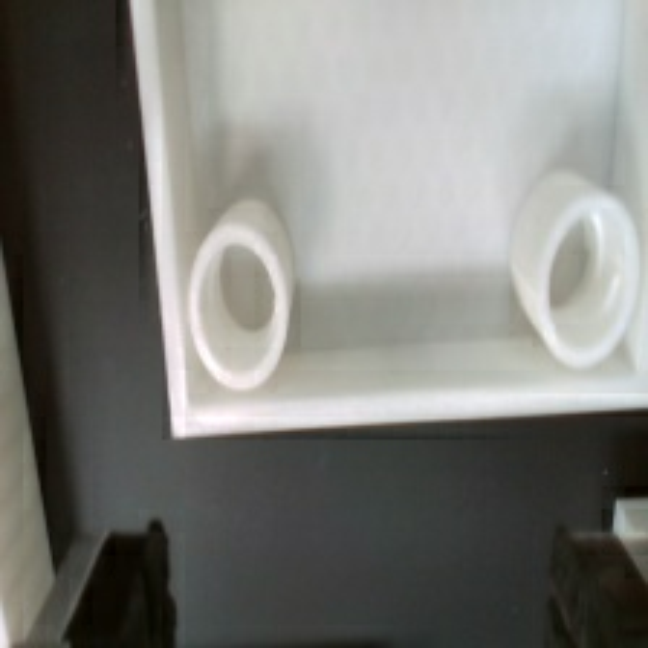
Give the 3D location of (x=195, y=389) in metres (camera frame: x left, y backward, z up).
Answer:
(0.045, -0.154, -0.013)

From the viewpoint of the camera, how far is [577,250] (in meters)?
0.170

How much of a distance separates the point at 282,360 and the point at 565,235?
108 millimetres

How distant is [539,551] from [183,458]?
0.154m

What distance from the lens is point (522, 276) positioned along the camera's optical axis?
0.529ft

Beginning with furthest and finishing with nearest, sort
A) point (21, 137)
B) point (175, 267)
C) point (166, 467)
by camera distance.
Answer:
point (166, 467), point (21, 137), point (175, 267)

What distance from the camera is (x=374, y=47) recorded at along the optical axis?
160 mm

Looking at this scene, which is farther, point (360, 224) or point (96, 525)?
point (96, 525)

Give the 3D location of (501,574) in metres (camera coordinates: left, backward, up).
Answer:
(-0.076, -0.202, -0.063)

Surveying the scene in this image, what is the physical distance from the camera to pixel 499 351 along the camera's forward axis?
0.565 feet

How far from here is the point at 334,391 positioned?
15.5 centimetres

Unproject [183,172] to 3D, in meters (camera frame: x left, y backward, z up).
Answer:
(0.049, -0.155, 0.028)

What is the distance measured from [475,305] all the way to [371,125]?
0.056 m

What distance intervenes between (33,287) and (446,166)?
0.524 feet

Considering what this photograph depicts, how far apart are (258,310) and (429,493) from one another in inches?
3.32

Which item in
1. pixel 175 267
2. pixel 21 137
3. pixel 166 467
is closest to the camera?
pixel 175 267

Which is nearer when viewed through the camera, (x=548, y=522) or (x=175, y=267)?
(x=175, y=267)

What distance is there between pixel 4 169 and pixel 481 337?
0.601 feet

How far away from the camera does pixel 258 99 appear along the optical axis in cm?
16.3

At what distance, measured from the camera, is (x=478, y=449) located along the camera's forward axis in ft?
0.624

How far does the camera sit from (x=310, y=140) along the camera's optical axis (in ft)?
0.542

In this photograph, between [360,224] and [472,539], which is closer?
[360,224]

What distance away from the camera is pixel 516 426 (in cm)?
18.8
